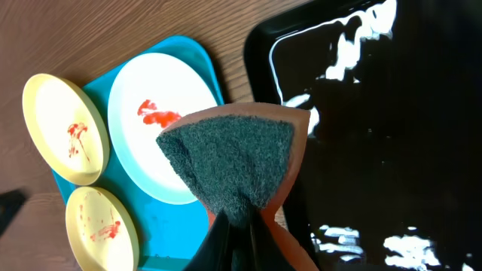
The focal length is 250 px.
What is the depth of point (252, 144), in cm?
8.8
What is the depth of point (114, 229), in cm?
41.7
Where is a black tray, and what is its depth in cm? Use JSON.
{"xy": [390, 176], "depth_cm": 21.0}
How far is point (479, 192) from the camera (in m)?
0.184
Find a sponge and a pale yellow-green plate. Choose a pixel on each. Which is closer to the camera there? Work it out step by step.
Sponge: pixel (227, 150), depth: about 8.9 cm
Pale yellow-green plate: pixel (65, 126), depth: about 40.9 cm
Compare the depths: 8.9 < 40.9
Answer: sponge
